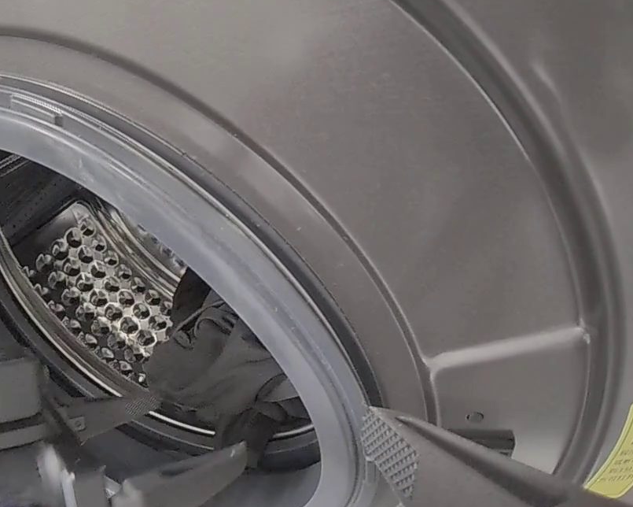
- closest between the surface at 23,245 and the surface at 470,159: surface at 470,159
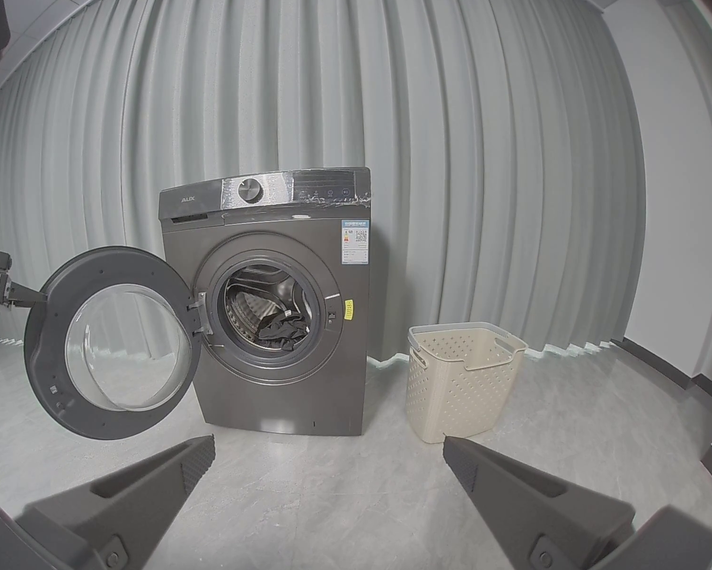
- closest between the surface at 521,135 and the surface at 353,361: surface at 353,361
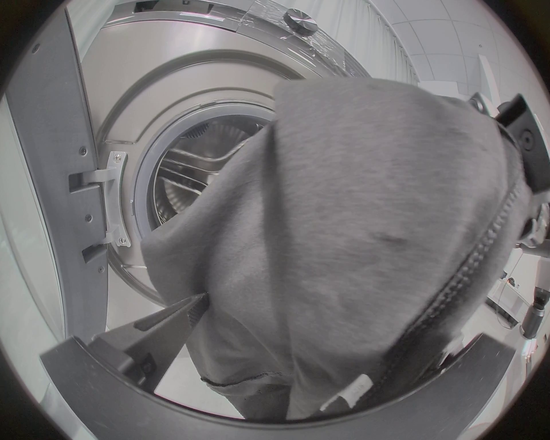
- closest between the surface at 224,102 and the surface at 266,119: surface at 224,102
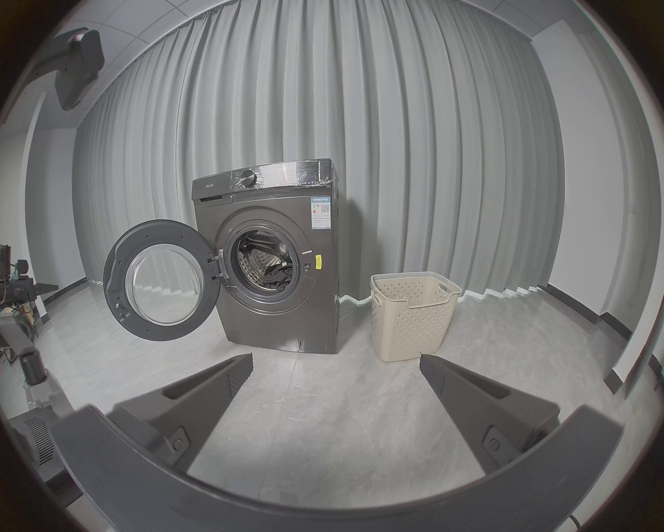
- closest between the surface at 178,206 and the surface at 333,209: surface at 333,209
